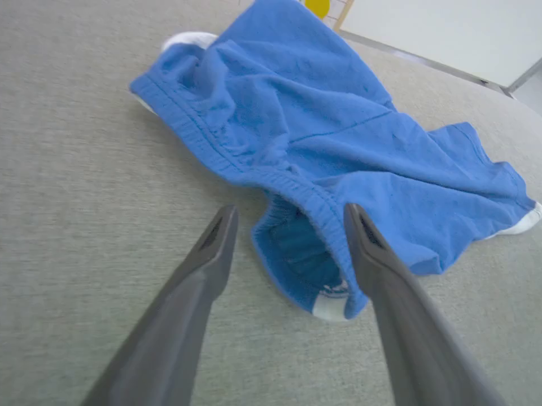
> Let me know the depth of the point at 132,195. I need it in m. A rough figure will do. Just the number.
0.15
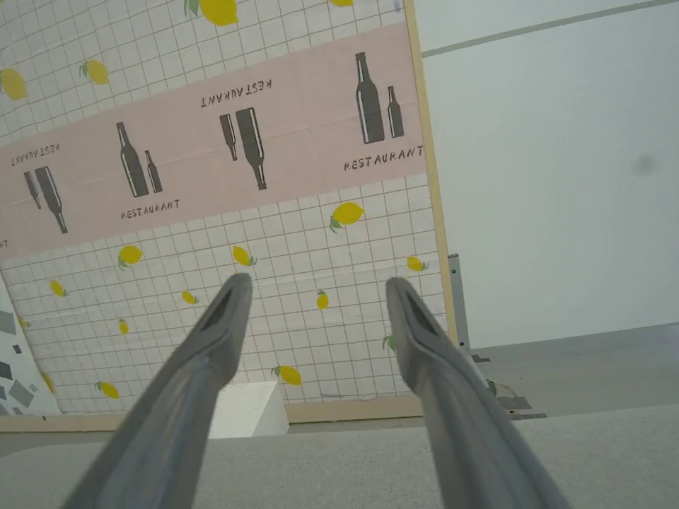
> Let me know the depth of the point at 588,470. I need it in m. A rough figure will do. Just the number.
0.31
